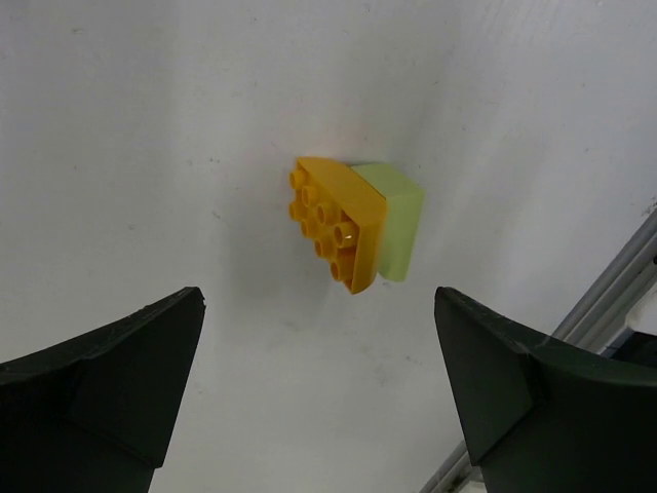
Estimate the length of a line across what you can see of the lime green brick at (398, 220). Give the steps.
Actual span ≈ 4.8 cm
Opposite edges: (384, 163), (409, 265)
Span in pixels = √((409 - 384)² + (265 - 163)²) = 105 px
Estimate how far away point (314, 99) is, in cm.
17.1
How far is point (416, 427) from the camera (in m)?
0.313
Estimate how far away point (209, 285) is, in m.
0.230
